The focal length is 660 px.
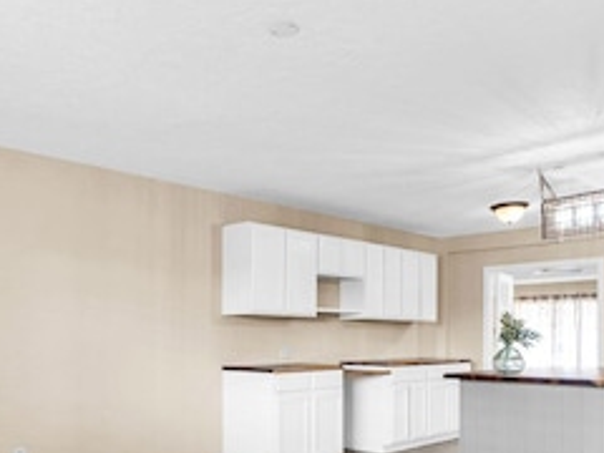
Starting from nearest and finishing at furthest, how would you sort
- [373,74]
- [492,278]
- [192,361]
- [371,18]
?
[371,18], [373,74], [192,361], [492,278]

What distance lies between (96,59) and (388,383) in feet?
14.7

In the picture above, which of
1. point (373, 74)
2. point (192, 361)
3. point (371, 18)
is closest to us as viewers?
point (371, 18)

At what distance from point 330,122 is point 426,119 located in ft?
1.91

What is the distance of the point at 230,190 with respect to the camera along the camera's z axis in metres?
6.10

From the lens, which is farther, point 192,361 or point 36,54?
point 192,361

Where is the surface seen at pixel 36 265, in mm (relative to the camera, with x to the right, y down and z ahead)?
(-1926, 292, 4636)

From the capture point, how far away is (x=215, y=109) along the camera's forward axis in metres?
4.06

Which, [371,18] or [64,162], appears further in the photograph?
[64,162]

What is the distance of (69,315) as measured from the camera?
4.76 m

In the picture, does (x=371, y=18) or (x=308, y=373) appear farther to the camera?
(x=308, y=373)

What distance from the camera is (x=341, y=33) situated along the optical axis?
318cm

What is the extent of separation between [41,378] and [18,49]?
239 cm

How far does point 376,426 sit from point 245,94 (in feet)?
13.3

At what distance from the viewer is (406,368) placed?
6.83 metres

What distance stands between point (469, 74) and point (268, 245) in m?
2.77

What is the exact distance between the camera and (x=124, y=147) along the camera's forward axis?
15.5 ft

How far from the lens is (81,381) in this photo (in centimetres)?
475

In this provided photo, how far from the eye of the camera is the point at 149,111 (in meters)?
4.06

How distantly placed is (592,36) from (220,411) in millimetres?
4052

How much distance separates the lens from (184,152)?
4891 mm

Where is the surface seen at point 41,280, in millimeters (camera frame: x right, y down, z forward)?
(-1900, 401, 4646)

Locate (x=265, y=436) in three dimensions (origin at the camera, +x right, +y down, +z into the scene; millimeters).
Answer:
(-322, 1786, 5378)
